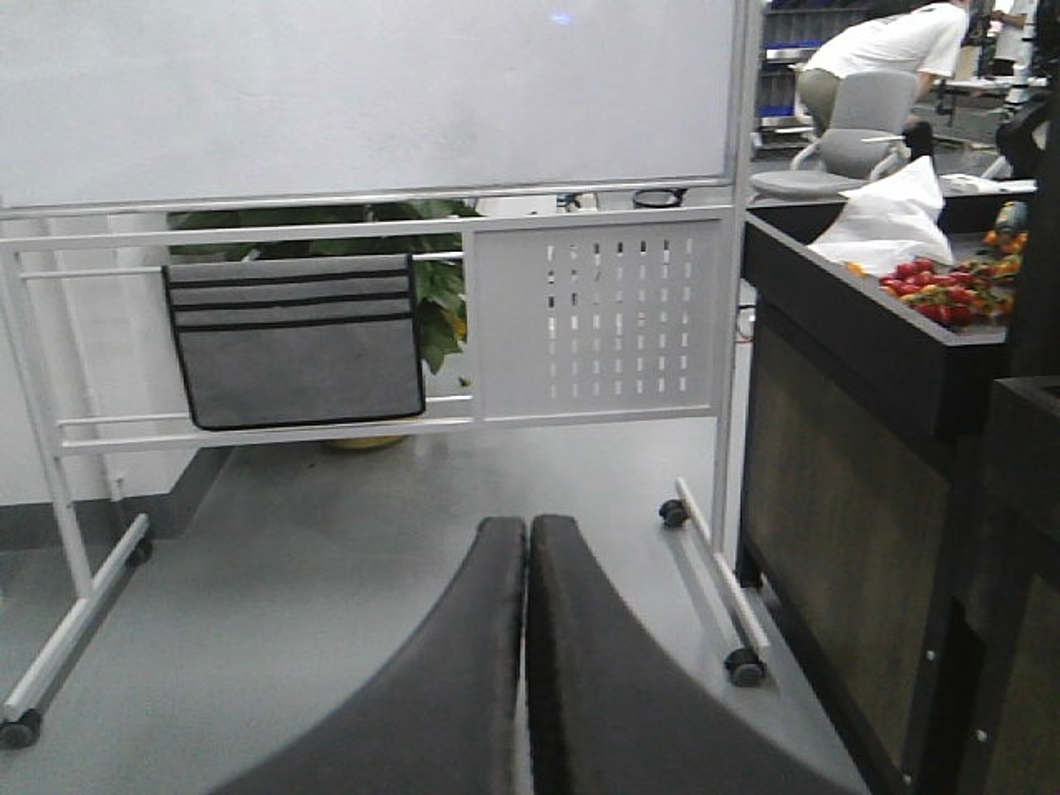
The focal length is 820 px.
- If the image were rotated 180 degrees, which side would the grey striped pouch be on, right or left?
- Right.
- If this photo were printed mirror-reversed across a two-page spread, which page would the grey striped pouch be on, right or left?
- Right.
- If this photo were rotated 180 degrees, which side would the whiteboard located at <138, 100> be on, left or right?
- Right.
